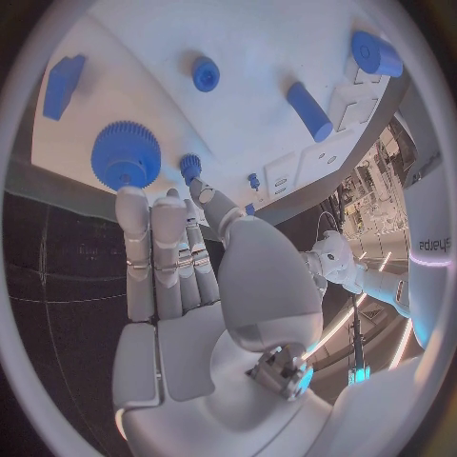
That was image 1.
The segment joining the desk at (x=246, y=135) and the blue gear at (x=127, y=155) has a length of 0.10 meters.
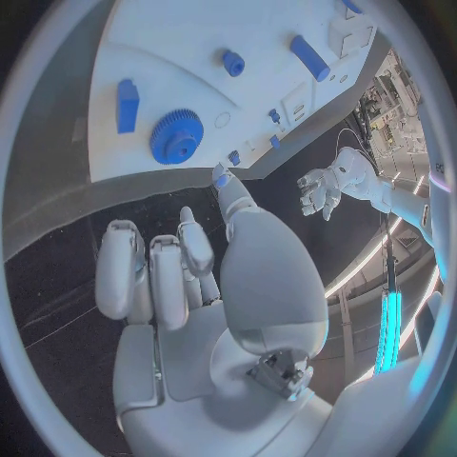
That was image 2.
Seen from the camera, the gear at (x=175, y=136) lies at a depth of 0.11 meters.
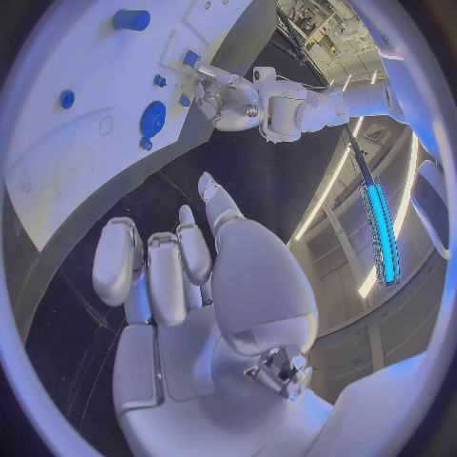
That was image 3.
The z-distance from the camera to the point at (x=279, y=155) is 0.99 meters.
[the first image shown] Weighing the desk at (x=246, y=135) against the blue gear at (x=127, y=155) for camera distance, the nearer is the blue gear.
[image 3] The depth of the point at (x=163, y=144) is 0.30 meters.
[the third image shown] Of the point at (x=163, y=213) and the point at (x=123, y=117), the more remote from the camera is the point at (x=163, y=213).
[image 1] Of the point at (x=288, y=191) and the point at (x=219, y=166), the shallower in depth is the point at (x=219, y=166).
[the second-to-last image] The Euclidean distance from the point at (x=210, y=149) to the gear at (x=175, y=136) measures 0.10 meters.
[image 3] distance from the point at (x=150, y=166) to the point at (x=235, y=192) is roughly 0.87 meters
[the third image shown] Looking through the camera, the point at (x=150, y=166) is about 0.31 meters away.
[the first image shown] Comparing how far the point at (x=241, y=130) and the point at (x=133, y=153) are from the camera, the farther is the point at (x=241, y=130).
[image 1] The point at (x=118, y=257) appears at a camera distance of 0.52 meters.
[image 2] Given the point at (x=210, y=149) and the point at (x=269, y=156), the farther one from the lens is the point at (x=269, y=156).
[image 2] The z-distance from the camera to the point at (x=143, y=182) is 0.16 meters.
